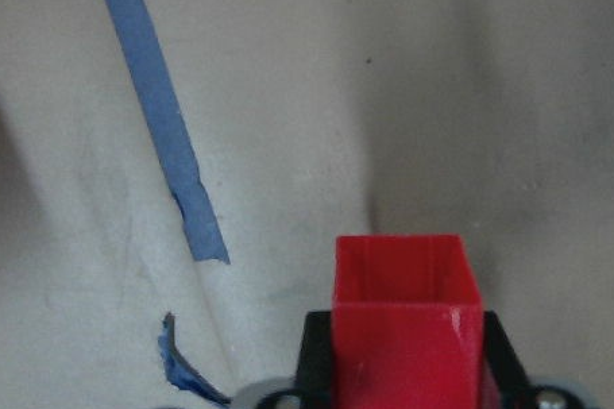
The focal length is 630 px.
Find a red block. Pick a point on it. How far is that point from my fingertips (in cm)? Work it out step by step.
Where the fingertips would meet: pixel (401, 350), depth ≈ 16.0 cm
Red block: pixel (408, 313), depth ≈ 12.8 cm
Ahead = object depth - fingertip depth = 12.8 - 16.0 = -3.2 cm
Right of the fingertips ≈ -0.1 cm
Down from the fingertips ≈ -1.9 cm
Straight-line distance = √(ahead² + right² + down²) = √((-3.2)² + (-0.1)² + (-1.9)²) = 3.7 cm
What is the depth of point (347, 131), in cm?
17.1
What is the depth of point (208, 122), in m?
0.171
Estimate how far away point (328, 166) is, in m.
0.174
